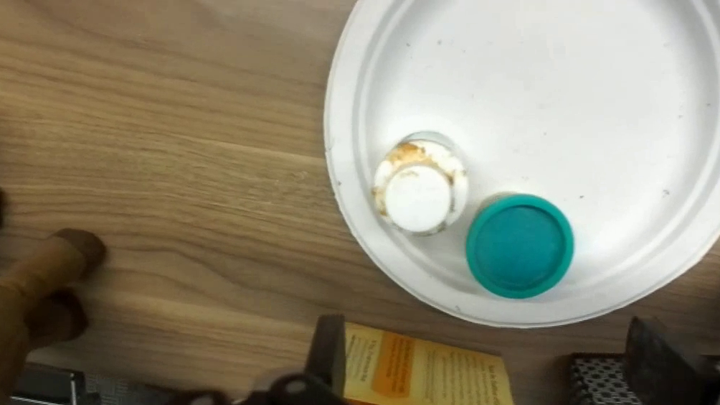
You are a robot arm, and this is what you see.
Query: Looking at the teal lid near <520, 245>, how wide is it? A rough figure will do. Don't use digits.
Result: Five centimetres
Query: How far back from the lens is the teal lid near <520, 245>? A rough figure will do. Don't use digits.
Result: Twenty-six centimetres
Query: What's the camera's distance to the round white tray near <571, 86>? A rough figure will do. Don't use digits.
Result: Twenty-eight centimetres
